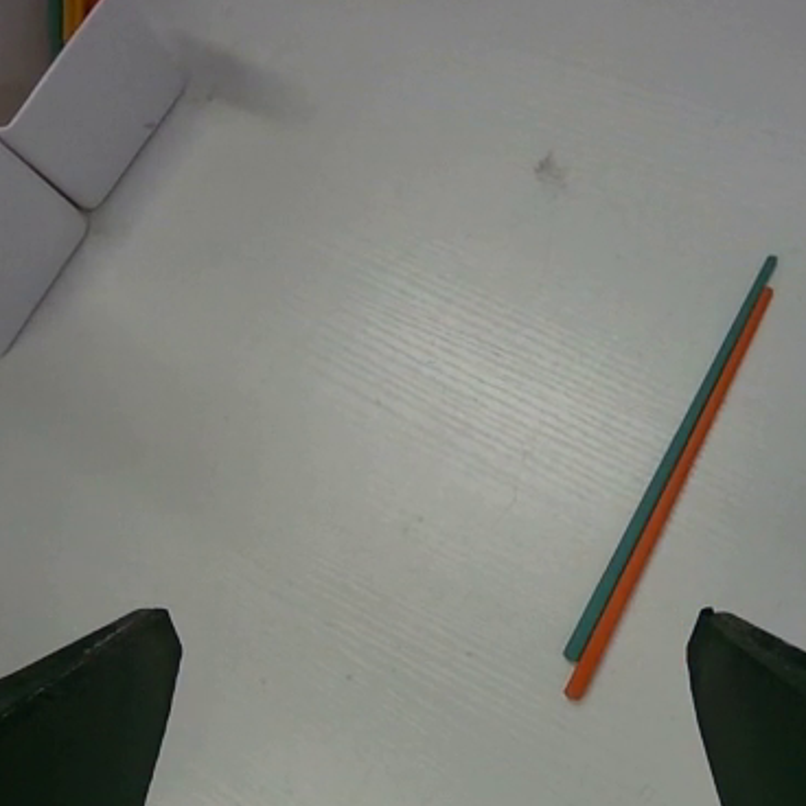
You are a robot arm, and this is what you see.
To push the teal stick at (x=581, y=634) off the farther of the photo's left and right edges, which side of it do I poke, left or right?
A. right
B. left

A

Should someone behind the camera, looking the same way, grab the teal stick at (x=581, y=634) with their right or left hand to avoid reaching across their body?
A. left
B. right

B

After mirroring the image top-to-bottom, on which side of the gripper, right or left, would the orange stick at (x=660, y=517) sit?
A. right
B. left

A

Would a gripper starting at the right edge of the image have less or more risk of hitting the orange stick at (x=660, y=517) than one at the left edge?
A. more
B. less

A

